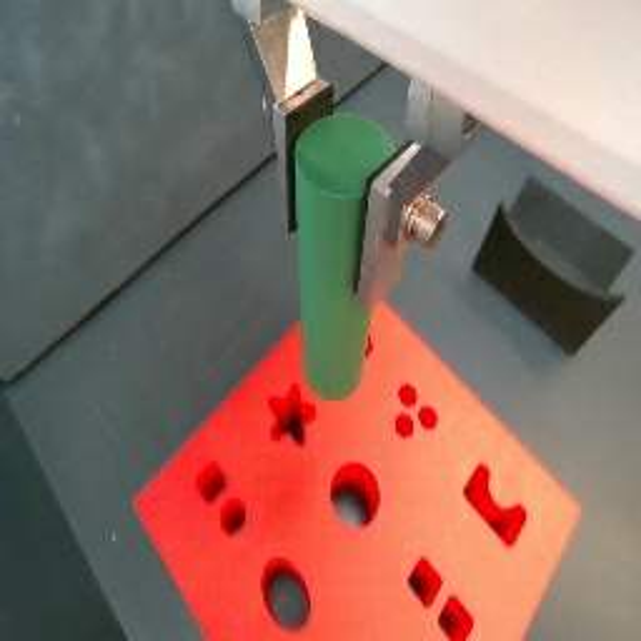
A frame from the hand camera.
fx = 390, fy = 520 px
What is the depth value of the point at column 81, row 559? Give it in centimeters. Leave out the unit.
30.1
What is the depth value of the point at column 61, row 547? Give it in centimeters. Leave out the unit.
29.3
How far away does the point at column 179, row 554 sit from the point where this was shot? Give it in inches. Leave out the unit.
10.4
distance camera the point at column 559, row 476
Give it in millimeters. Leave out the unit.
340
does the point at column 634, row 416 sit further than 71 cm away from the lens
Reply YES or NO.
NO
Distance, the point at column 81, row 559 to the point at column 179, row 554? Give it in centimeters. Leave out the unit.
9.8
